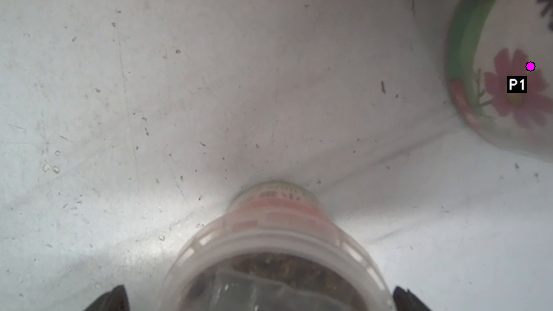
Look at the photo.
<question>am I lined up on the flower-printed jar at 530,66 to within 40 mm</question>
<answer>no</answer>
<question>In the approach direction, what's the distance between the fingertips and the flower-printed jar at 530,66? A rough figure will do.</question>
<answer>21 mm</answer>
